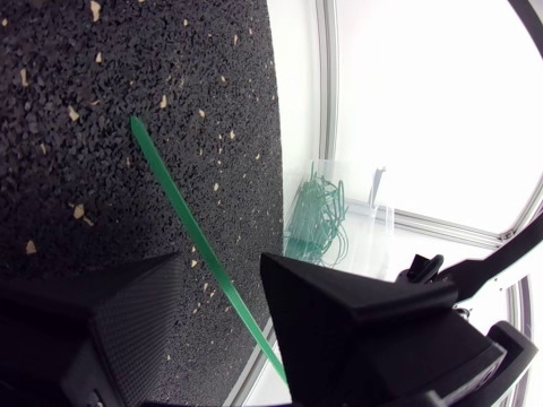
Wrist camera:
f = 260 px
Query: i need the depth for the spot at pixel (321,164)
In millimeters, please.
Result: 536
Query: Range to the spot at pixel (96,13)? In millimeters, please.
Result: 51
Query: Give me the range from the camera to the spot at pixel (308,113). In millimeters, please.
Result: 444
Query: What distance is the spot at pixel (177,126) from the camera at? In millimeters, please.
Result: 109
